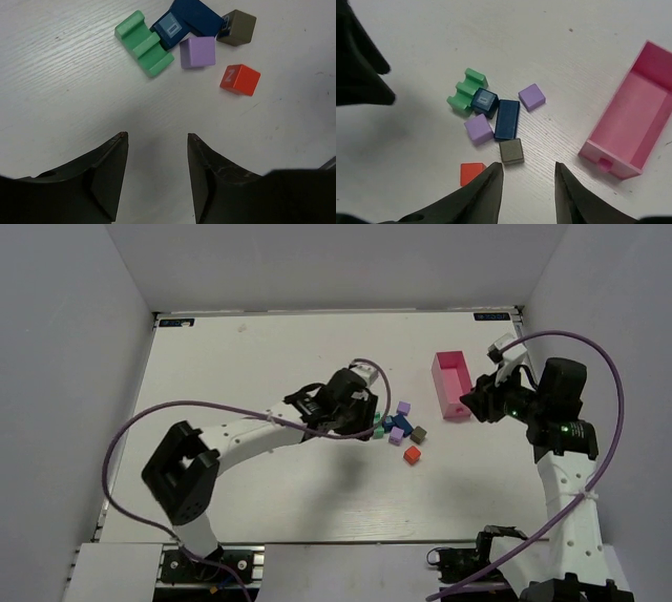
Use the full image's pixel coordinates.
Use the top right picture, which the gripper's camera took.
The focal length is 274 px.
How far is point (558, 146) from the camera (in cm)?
39.4
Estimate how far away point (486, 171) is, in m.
0.125
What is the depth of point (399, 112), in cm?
40.4
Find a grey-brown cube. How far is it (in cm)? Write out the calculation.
Location: (511, 151)
Endpoints: (509, 140), (513, 164)
Span in pixels = √((513 - 509)² + (164 - 140)²) = 24 px
Actual span ≈ 3.3 cm
Distance from the camera = focal length · actual span / span in pixels = 274 · 3.3 / 24 = 37.7 cm
